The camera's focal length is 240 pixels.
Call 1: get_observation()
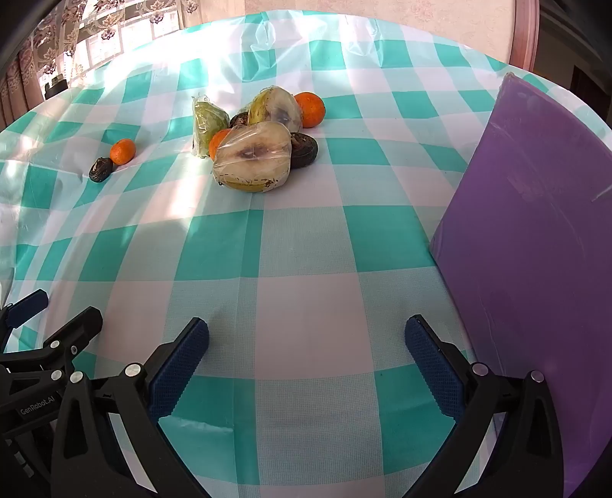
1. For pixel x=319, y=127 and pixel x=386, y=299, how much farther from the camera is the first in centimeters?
12.7cm
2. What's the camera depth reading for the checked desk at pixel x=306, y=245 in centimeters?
14.6cm
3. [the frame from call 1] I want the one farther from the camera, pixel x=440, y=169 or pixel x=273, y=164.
pixel x=440, y=169
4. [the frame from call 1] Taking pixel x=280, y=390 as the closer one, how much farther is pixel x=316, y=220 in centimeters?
6.3cm
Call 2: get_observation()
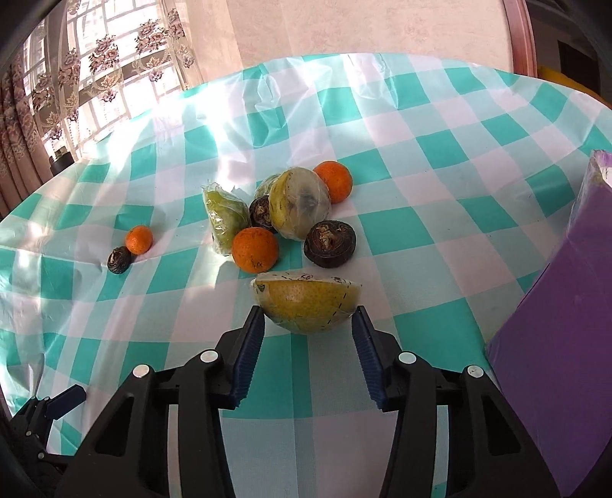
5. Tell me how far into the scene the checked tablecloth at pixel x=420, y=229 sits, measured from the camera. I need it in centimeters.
19.3cm
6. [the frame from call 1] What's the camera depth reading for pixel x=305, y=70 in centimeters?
27.7cm
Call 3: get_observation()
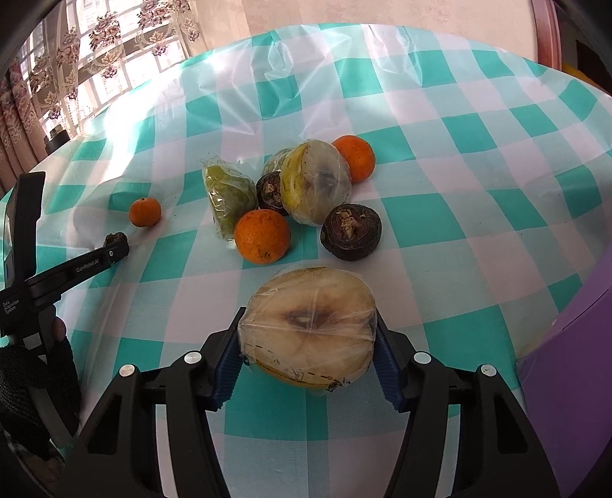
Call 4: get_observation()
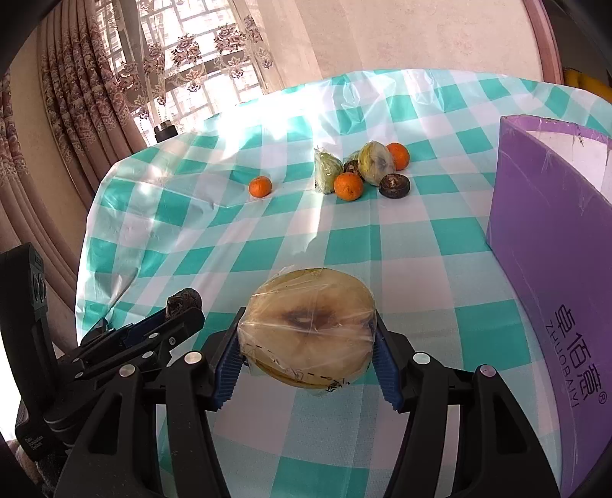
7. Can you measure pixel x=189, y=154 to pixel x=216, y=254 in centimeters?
27.6cm
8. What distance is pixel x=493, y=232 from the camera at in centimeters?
16.3cm
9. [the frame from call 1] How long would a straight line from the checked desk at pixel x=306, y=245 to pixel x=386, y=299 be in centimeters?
5.8cm
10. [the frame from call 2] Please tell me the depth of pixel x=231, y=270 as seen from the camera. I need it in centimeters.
20.3cm
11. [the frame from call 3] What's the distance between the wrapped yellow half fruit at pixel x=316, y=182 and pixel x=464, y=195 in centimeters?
13.9cm
